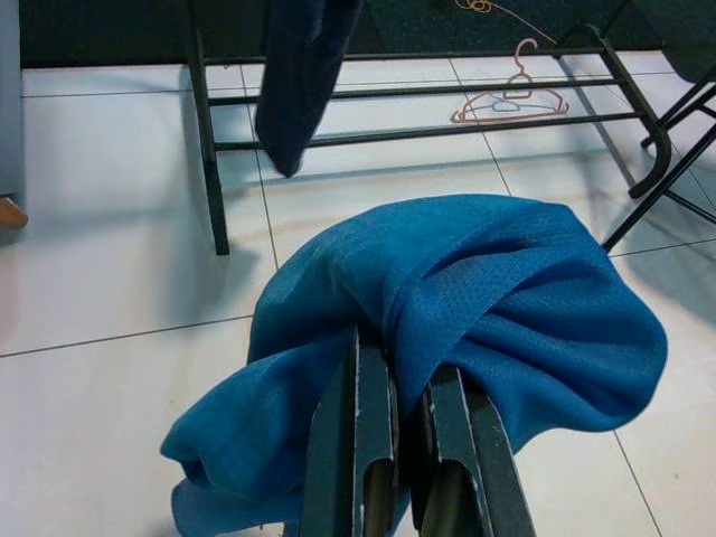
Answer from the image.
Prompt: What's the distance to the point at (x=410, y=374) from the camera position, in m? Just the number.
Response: 0.078

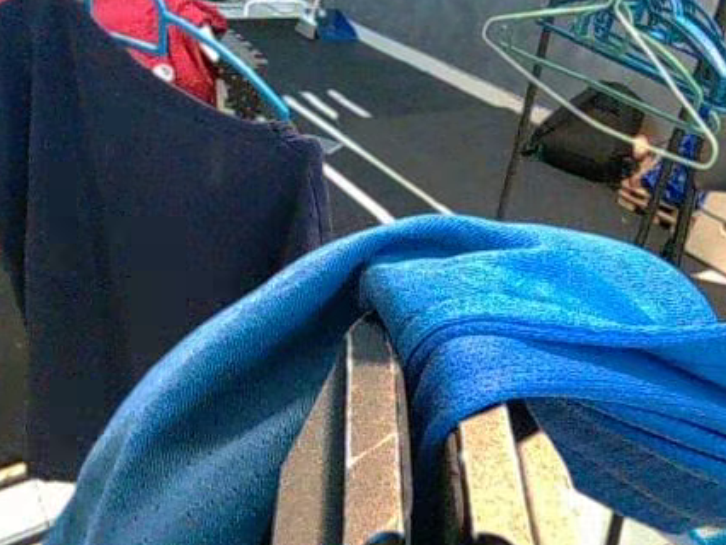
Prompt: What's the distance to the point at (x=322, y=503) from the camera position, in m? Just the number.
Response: 0.067

